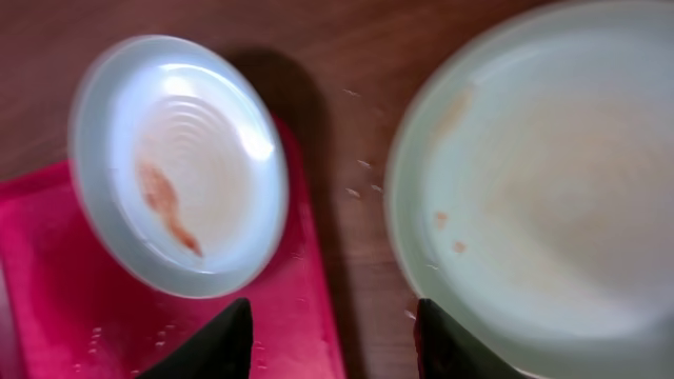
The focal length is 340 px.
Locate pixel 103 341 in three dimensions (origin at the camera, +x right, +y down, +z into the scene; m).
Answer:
(-0.220, 0.147, 0.323)

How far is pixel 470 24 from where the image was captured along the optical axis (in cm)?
19.6

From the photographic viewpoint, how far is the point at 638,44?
0.521 ft

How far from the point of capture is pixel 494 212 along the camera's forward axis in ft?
0.652

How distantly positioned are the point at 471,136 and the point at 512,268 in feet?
0.263

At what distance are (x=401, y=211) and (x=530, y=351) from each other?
105 millimetres

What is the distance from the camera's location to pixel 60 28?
31.8 cm

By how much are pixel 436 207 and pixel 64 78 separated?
357 mm

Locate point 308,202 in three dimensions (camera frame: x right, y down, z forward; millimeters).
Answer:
(-18, 10, 237)

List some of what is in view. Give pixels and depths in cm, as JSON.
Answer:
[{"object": "pale round plate", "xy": [548, 180], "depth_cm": 18.8}]

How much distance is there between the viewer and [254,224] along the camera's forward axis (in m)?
0.242

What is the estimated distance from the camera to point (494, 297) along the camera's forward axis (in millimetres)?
199

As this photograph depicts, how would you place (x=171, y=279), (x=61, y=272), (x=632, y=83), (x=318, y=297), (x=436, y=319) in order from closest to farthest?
1. (x=436, y=319)
2. (x=632, y=83)
3. (x=318, y=297)
4. (x=171, y=279)
5. (x=61, y=272)

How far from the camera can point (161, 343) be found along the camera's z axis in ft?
0.974

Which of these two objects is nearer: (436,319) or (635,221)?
(436,319)

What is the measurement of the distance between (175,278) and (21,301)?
0.235 meters

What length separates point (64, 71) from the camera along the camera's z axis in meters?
0.320

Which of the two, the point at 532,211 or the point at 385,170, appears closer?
the point at 532,211
